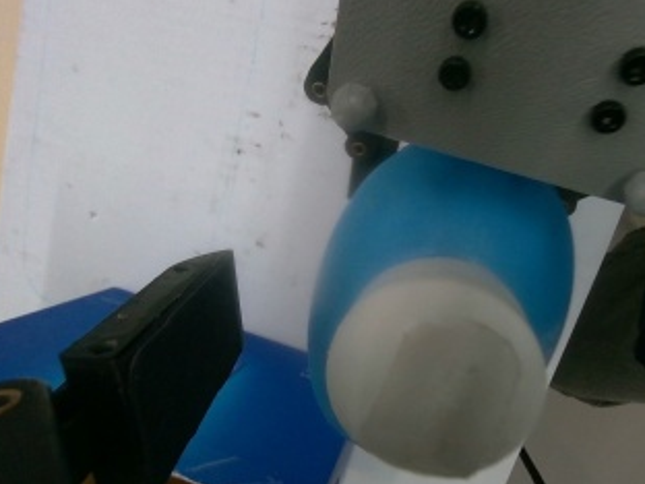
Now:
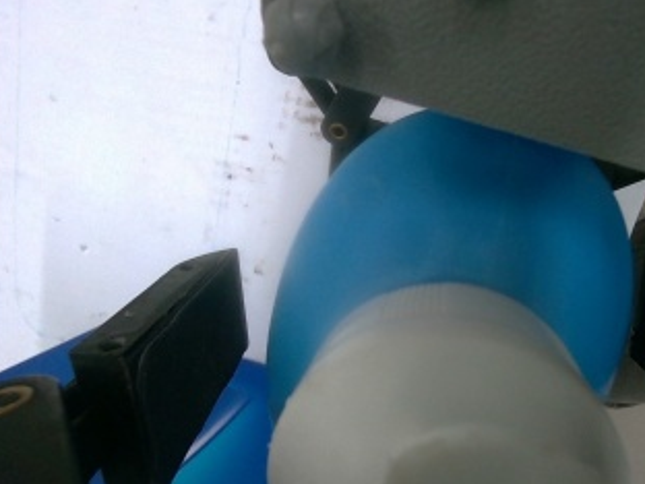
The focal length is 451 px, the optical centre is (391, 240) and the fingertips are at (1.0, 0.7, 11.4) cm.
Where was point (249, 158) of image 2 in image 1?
[259, 134]
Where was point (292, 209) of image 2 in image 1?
[298, 186]
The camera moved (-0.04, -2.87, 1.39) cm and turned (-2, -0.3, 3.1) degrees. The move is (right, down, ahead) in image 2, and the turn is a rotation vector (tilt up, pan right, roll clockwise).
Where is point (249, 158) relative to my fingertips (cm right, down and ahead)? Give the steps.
Same point in image 1: (259, 134)
Lens distortion: small
Without the rotation = (259, 134) rotated by (2, 0.3, -3.1) degrees = (254, 125)
Disparity in y = 125 − 158 = -33 px
Pixels from centre = 125 − 240 = -115 px
Depth = (focal length × move down − pixels from centre × move ahead) ÷ disparity = (451 × (-2.87) − (-115) × 1.39) ÷ (-33) = (-1294.37 − (-159.85)) ÷ (-33) = -1134.52 ÷ (-33) = 34.4 cm
Right of the camera = (x − centre x) × depth ÷ focal length = (249 − 391) × 34.4 ÷ 451 = -10.8 cm
Down from the camera = (y − centre y) × depth ÷ focal length = (158 − 240) × 34.4 ÷ 451 = -6.3 cm
From the fingertips = (right, down, depth) − fingertips = (-10.8, -6.3, 34.4) − (1.0, 0.7, 11.4) = (-11.8, -7.0, 23.0) cm
Between the fingers? no
